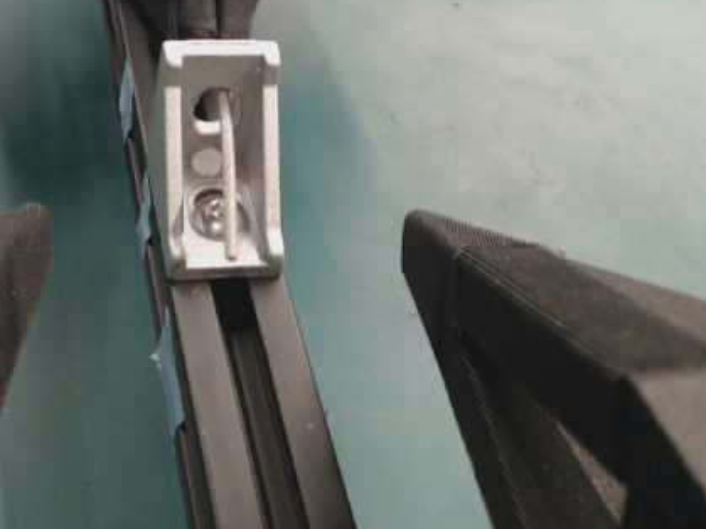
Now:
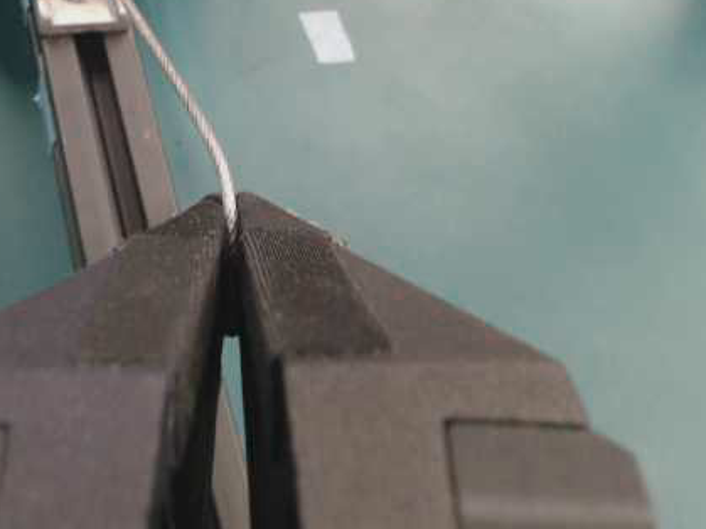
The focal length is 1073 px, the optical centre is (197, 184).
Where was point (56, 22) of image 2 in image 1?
[190, 265]
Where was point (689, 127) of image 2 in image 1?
out of view
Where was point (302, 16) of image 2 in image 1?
hidden
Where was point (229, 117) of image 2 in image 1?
[387, 378]
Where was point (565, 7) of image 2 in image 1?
out of view
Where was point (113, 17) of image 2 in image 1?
[262, 259]
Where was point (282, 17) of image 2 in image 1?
hidden
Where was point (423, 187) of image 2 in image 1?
hidden
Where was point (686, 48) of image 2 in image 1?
out of view
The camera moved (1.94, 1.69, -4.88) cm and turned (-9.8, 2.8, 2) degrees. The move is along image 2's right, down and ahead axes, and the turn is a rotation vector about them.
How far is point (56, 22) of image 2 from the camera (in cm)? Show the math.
In image 1: (190, 265)
Lens distortion: small
With the camera's turn undone = (190, 265) rotated by (9.8, -2.8, -2) degrees = (137, 82)
Disparity in x = 137 - 56 = 81 px
Pixels from centre = 137 - 197 = -60 px
Depth = (focal length · move right - pixels from centre · move ahead) / disparity = (1073 · 1.94 - (-60) · (-4.88)) / 81 = (2081.62 - 292.8) / 81 = 1788.82 / 81 = 22.1 cm
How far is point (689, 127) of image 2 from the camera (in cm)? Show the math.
In image 1: out of view, so can't triangulate
Depth by eye ≈ 27.9 cm
